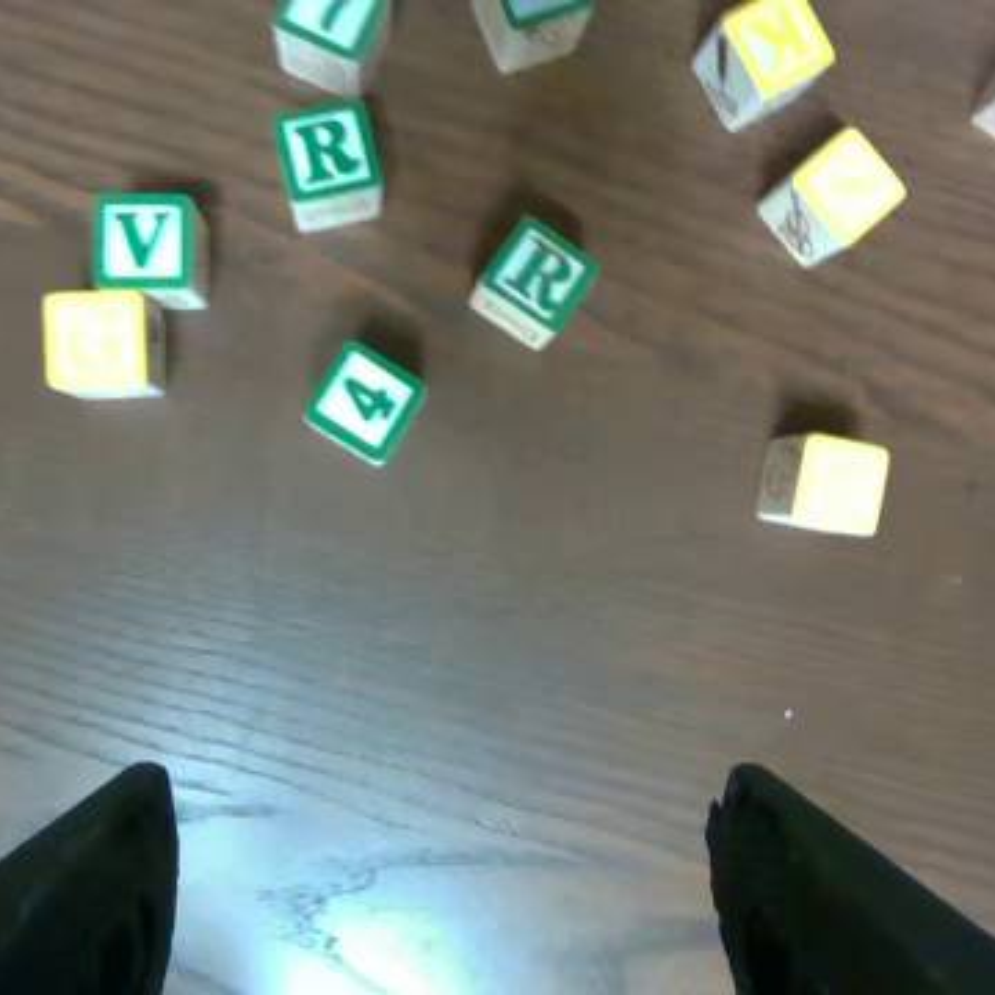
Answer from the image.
The side of the gripper that the plain yellow block seen at x=827, y=471 is on is the right.
The fingertips would draw level with the plain yellow block seen at x=827, y=471 after a forward move of 20 cm.
